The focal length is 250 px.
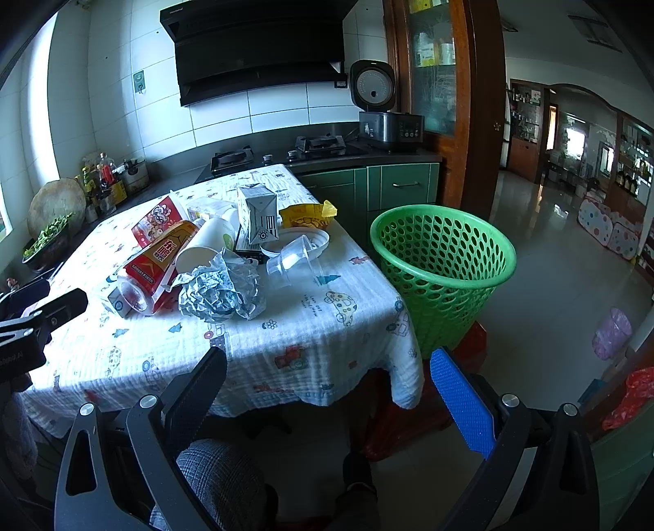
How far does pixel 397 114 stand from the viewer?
0.88 metres

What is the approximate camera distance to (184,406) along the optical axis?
66mm

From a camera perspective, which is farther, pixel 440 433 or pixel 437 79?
pixel 437 79

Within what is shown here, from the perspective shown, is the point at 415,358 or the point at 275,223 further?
the point at 275,223

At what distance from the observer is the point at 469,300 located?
1.103ft

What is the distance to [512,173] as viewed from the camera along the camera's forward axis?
3723 millimetres

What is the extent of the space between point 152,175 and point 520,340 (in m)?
2.21

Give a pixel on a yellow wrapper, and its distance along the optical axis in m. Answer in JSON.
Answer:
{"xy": [307, 215], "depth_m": 0.349}

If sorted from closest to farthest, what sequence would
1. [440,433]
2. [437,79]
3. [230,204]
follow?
[230,204]
[440,433]
[437,79]

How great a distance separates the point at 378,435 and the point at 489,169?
4.027ft

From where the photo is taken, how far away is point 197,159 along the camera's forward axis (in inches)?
45.24

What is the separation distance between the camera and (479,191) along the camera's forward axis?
1023 millimetres

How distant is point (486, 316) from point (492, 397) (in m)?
1.40

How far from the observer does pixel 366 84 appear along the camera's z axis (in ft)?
3.27

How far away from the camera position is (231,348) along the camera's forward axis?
0.23 metres

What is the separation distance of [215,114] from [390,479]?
1.82 metres

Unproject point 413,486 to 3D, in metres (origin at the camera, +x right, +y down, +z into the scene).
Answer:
(0.302, 0.720, 0.608)

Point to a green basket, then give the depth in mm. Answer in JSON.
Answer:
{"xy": [442, 266], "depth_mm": 546}

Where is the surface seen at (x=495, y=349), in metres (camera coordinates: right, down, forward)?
(0.836, 0.354, 1.002)
